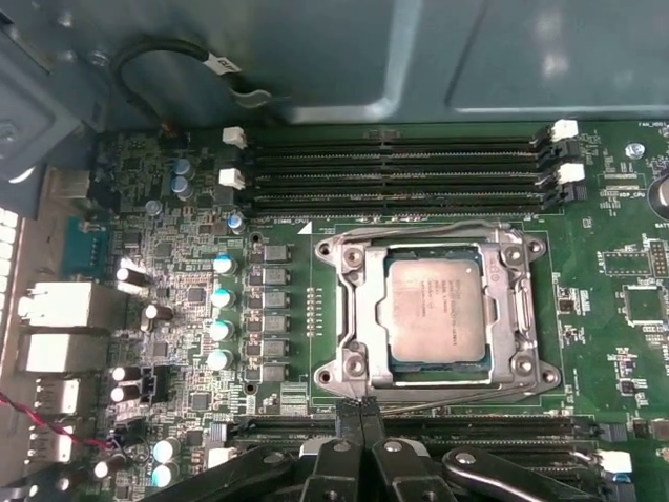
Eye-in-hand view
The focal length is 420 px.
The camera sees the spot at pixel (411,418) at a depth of 0.170 m.
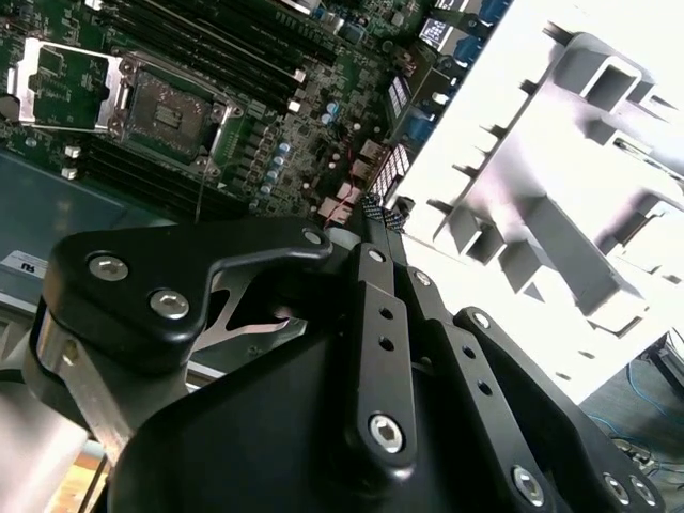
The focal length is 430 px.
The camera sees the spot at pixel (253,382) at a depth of 0.069 m.
